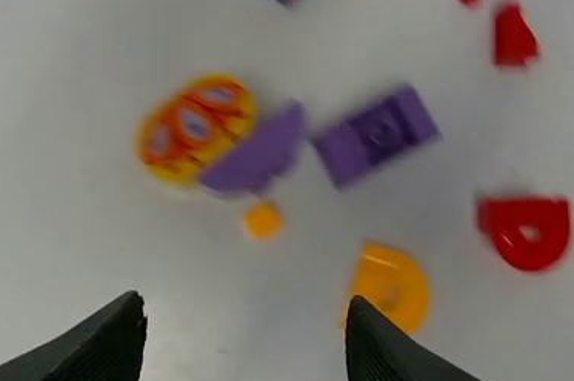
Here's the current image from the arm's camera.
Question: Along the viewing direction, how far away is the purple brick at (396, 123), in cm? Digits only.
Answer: 30.9

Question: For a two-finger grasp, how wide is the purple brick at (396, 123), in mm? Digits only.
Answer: 28

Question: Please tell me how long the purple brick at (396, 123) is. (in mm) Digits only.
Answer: 59

